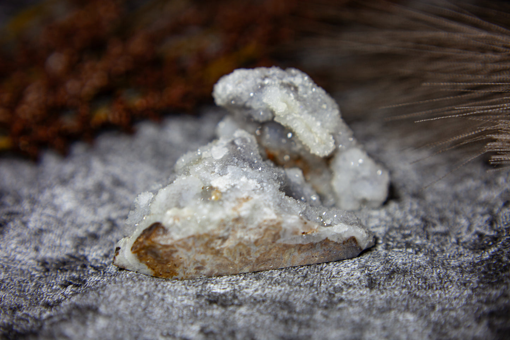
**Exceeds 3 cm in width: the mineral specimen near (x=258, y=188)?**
yep

